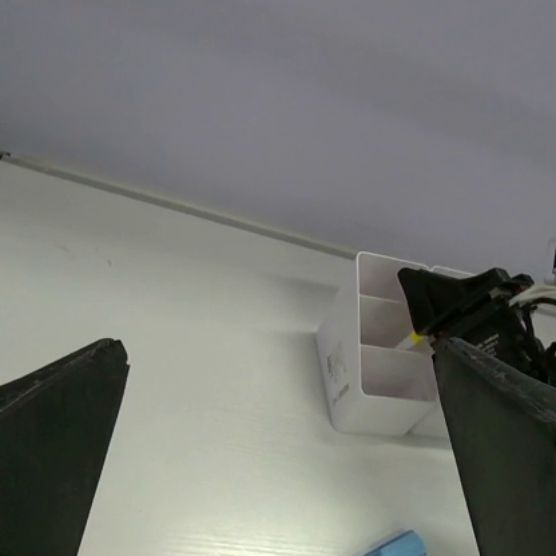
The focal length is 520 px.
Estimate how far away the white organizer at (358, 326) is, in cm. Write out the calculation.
True span ≈ 19.8 cm
Opposite edges: (365, 252), (387, 433)
Span in the image = √((387 − 365)² + (433 − 252)²) = 182 px
Depth = focal length × true span / span in the image = 520 × 19.8 / 182 = 56.6 cm
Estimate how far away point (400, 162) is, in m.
0.734
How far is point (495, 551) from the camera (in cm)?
10.7
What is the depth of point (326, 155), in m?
0.725
